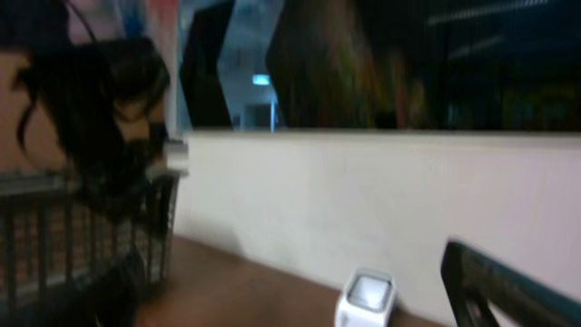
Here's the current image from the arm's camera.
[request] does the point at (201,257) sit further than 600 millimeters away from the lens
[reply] yes
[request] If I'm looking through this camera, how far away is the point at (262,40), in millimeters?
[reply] about 891 millimeters
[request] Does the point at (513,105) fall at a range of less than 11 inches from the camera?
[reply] no
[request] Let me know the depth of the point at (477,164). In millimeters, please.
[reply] about 534 millimeters
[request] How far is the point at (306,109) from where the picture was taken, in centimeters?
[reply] about 81.2 centimeters
